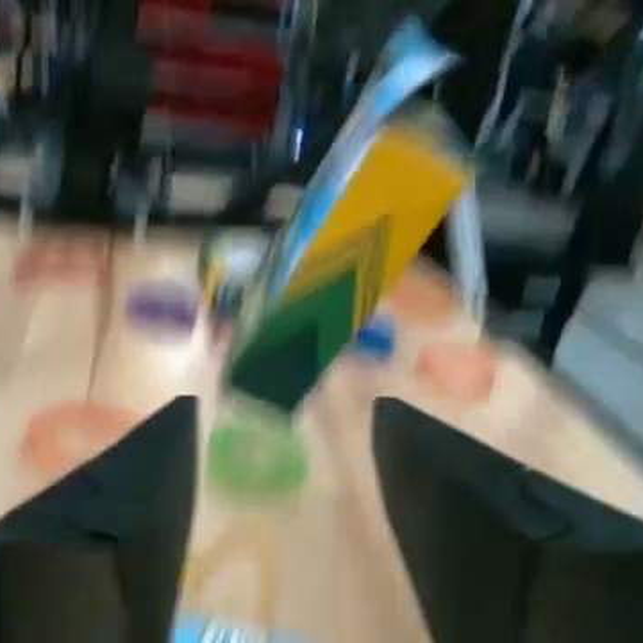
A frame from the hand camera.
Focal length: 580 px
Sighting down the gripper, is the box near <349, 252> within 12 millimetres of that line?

no

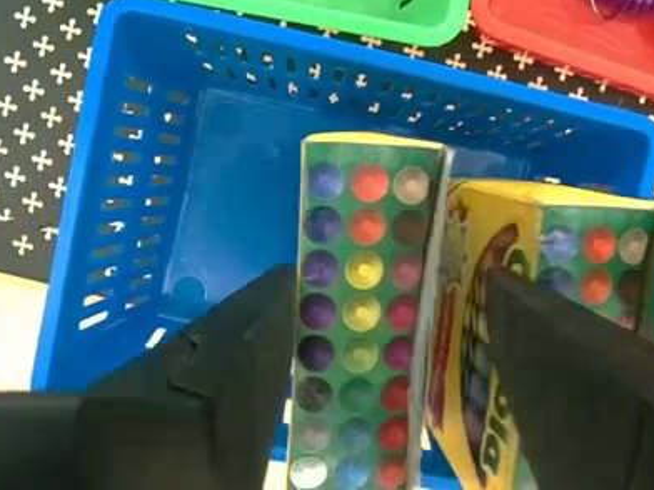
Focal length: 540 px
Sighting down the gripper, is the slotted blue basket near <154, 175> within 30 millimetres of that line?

no

